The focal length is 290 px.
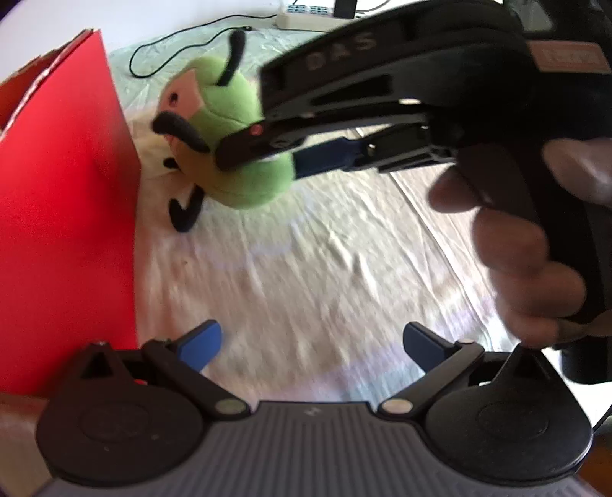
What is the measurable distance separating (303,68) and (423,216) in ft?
0.529

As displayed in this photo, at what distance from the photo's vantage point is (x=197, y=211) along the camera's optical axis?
164mm

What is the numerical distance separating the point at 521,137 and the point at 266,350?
5.87 inches

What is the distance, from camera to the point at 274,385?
0.450 feet

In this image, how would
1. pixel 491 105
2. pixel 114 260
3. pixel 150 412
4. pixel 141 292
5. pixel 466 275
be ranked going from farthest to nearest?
pixel 466 275 > pixel 141 292 > pixel 114 260 > pixel 491 105 > pixel 150 412

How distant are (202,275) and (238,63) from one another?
5.17 inches

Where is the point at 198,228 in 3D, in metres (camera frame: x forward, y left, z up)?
(0.177, 0.077, 0.017)

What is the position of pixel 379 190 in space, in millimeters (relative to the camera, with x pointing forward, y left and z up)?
(210, -49, 48)

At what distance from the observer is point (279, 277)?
167 millimetres

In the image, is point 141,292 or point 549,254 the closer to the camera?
point 549,254

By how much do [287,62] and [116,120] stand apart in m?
0.147

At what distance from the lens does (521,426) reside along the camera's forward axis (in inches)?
1.70

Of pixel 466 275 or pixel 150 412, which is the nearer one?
pixel 150 412

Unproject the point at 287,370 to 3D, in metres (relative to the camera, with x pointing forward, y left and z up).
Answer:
(0.142, 0.015, -0.062)

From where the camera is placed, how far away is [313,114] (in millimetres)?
92

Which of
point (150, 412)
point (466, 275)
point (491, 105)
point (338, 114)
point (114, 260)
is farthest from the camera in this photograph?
point (466, 275)

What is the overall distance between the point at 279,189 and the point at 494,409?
0.474 ft

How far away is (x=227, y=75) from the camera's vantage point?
0.139 metres

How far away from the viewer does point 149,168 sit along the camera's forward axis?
0.198 metres

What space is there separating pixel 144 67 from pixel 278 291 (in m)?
0.398

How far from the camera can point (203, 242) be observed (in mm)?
173

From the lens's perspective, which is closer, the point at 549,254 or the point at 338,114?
the point at 549,254

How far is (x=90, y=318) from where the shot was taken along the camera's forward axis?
0.304ft
